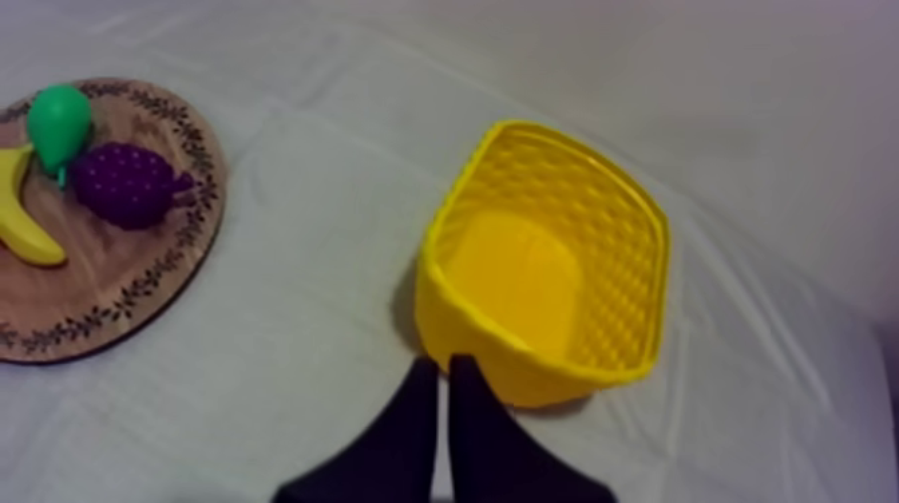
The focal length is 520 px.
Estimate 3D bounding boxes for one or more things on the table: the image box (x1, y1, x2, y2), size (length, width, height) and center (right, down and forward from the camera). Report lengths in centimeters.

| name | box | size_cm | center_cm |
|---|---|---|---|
| yellow plastic basket | [415, 122, 669, 407] | [21.6, 18.0, 10.6] | [7.2, 1.5, 40.6] |

